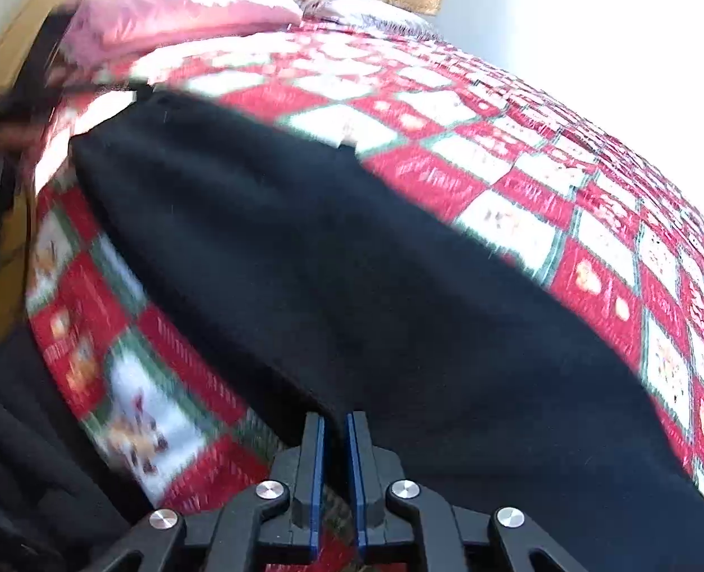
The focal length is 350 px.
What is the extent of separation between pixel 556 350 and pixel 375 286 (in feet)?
0.341

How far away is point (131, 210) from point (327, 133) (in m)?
0.180

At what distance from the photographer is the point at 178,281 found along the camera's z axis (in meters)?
0.168

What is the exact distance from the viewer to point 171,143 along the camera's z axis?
0.768ft

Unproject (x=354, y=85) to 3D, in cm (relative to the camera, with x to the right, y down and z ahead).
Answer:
(0.8, -27.6, 41.5)

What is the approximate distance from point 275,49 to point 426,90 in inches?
12.01

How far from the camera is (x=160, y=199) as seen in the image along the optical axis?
199 millimetres

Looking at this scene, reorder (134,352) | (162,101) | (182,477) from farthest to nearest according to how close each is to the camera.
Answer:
(162,101) > (134,352) > (182,477)

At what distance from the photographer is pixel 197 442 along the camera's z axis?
0.135m

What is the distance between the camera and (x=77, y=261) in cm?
19.0

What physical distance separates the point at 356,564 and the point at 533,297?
16.7 centimetres

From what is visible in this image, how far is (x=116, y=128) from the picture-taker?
0.812 feet

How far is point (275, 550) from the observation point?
5.6cm

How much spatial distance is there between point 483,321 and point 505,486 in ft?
0.262

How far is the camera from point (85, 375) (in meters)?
0.152

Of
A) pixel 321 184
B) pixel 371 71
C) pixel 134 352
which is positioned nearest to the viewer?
pixel 134 352

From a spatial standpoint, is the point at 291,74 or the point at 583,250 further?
the point at 291,74

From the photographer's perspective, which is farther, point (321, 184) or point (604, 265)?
point (604, 265)

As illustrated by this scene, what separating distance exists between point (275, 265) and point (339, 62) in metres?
0.518

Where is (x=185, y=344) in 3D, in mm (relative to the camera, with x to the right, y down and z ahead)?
(-86, 29, 162)

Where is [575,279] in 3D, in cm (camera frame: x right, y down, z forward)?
(17.4, -1.0, 22.8)

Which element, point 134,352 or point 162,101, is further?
point 162,101

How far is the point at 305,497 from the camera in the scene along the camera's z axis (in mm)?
69
